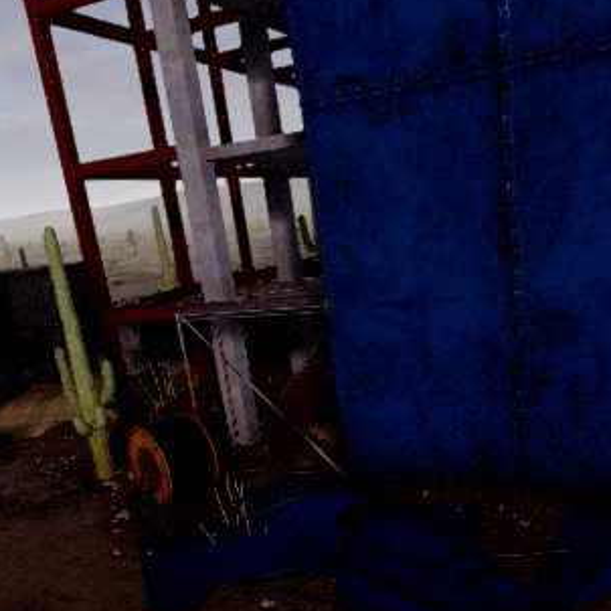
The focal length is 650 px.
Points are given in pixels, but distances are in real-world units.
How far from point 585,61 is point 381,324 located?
597 cm

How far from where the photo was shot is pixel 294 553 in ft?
37.2

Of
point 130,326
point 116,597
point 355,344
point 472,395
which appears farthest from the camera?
point 130,326

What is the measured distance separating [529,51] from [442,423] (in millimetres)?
7108

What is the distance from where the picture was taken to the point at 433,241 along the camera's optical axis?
41.2 feet

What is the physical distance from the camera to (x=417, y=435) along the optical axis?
44.0ft

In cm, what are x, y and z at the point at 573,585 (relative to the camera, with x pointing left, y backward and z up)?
(-394, -878, -412)

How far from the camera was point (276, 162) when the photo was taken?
65.5ft

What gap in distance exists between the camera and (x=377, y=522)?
1190 cm

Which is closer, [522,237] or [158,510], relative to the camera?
[522,237]

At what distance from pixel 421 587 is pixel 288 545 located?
3015mm

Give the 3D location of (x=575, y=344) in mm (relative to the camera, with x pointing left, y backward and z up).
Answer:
(-5083, -11671, -757)

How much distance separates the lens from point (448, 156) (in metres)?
12.2

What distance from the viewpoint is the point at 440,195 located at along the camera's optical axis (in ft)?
40.5

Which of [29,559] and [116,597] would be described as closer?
[116,597]

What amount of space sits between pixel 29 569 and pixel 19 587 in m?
0.66

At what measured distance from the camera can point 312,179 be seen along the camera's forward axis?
13469 mm

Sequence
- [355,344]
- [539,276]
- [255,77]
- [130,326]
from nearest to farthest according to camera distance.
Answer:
1. [539,276]
2. [355,344]
3. [255,77]
4. [130,326]

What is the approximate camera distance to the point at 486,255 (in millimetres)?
12143

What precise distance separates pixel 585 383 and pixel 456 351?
2.55 metres

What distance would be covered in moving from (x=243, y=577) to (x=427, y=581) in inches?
120

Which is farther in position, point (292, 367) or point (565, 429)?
point (292, 367)

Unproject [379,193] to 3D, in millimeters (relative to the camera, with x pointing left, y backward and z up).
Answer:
(-1502, -12889, 2139)
